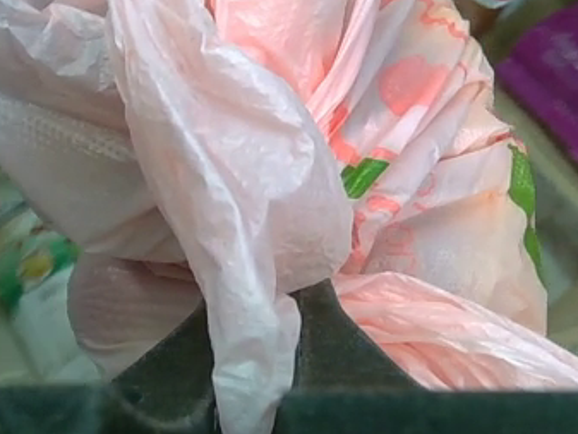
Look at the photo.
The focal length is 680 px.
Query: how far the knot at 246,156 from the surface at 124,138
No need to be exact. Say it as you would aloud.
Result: three centimetres
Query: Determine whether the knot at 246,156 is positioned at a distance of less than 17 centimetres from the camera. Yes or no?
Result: yes
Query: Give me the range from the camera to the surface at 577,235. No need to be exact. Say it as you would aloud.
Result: sixty-nine centimetres
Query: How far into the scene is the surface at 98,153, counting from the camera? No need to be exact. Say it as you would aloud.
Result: twelve centimetres
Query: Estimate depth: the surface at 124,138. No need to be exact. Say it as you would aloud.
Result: twelve centimetres
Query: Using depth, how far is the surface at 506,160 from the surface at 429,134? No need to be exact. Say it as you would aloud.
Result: four centimetres
